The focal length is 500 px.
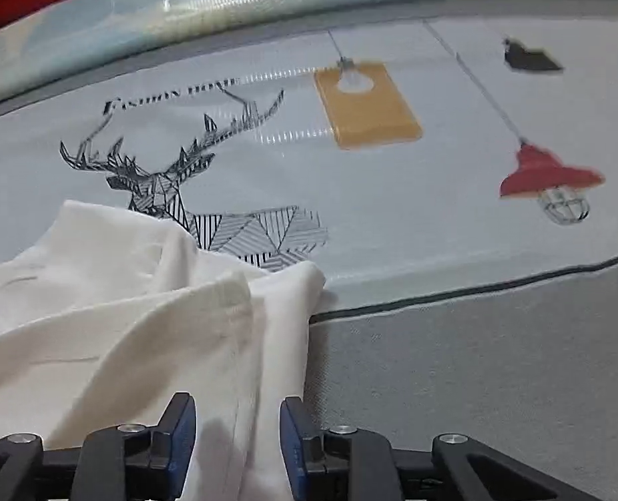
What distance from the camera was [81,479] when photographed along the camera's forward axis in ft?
0.225

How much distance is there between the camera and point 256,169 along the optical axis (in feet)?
1.055

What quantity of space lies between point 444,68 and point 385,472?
1.241ft

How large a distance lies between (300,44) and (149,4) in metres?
0.264

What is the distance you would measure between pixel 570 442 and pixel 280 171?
22.9cm

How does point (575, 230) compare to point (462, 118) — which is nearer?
point (575, 230)

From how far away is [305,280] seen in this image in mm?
218

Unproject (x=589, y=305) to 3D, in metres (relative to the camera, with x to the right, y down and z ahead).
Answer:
(0.146, 0.025, 0.228)

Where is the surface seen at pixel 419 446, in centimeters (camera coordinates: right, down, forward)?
(4.7, 7.9, 19.2)

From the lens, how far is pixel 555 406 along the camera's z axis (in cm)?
19.6

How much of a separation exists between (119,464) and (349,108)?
0.323 metres

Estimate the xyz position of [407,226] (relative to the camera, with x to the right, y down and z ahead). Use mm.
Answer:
(55, -13, 275)

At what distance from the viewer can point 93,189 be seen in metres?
0.329

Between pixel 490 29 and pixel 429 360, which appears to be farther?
pixel 490 29

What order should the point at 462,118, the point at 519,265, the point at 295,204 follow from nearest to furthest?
the point at 519,265 < the point at 295,204 < the point at 462,118

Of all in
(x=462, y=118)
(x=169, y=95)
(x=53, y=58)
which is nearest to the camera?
(x=462, y=118)

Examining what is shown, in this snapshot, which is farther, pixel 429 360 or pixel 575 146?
pixel 575 146

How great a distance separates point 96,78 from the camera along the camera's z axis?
45.8cm

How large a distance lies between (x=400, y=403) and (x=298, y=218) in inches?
4.91

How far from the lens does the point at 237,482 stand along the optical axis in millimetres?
142

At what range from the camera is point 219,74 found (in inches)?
16.46

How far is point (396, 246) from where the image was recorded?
10.46 inches

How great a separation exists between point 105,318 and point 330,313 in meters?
0.109
